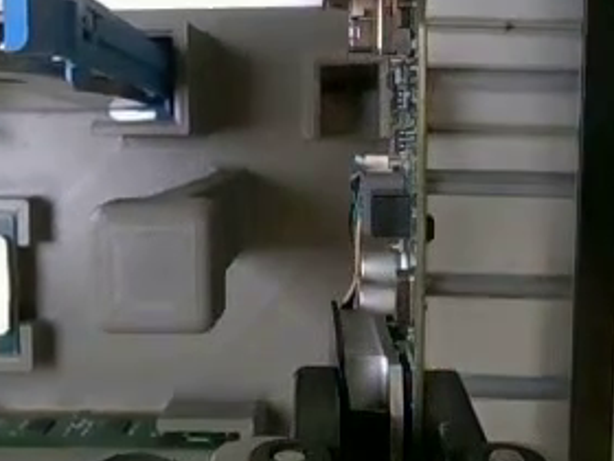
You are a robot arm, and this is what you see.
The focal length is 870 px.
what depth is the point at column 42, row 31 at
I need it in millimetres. 171 mm or so.
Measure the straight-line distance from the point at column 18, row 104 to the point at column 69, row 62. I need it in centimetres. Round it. 12 cm or so.
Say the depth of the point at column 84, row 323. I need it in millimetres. That's 339 mm.
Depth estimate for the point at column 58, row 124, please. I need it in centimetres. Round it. Approximately 33 cm.
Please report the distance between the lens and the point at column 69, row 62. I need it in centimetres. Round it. About 19 cm from the camera.
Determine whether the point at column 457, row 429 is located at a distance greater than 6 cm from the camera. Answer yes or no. Yes.
